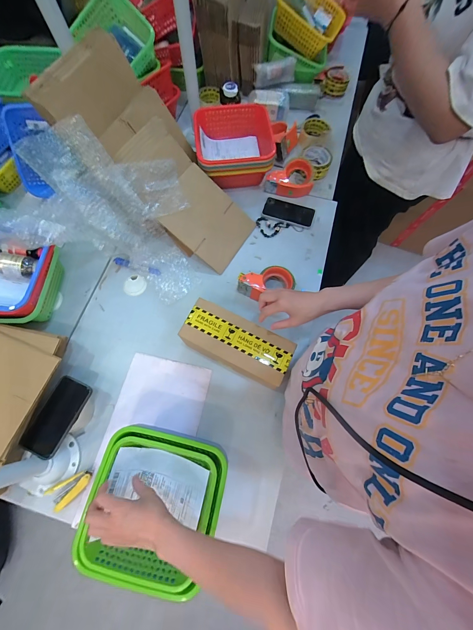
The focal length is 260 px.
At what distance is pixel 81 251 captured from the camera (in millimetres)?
749

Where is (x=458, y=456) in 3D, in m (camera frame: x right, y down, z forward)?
(0.149, 0.094, 0.172)

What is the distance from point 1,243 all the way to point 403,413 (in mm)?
855

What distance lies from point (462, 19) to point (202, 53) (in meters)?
0.713

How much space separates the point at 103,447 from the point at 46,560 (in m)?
1.067

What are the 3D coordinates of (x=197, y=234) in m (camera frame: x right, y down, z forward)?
(-0.108, -0.221, 0.706)

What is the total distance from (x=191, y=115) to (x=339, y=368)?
3.139 feet

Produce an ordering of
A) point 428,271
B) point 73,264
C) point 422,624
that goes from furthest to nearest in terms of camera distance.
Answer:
1. point 73,264
2. point 428,271
3. point 422,624

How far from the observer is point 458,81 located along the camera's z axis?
473 mm

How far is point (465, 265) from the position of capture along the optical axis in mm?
247

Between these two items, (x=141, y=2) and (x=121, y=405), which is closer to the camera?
(x=121, y=405)

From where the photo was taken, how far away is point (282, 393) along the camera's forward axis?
0.624 meters

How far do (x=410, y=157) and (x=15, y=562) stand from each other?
2.124 meters

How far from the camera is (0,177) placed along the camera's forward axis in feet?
2.524

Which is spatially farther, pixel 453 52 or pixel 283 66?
pixel 283 66

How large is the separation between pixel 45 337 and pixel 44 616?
131.4 cm

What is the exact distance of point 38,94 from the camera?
0.507m

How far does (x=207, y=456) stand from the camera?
47.2cm

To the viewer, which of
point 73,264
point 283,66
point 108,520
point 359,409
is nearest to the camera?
point 359,409

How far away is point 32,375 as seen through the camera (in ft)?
1.760

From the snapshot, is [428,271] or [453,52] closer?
[428,271]

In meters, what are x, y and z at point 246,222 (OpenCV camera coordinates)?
(0.031, -0.279, 0.776)

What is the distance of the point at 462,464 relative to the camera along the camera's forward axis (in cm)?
16.9
